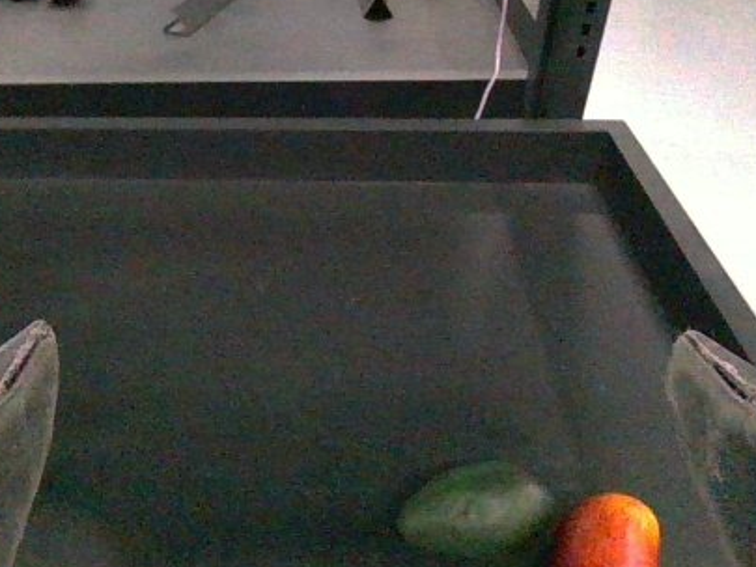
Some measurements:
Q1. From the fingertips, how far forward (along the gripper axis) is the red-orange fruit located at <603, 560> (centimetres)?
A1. 18.3

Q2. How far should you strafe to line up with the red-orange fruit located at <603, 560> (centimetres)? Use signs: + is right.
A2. 16.4

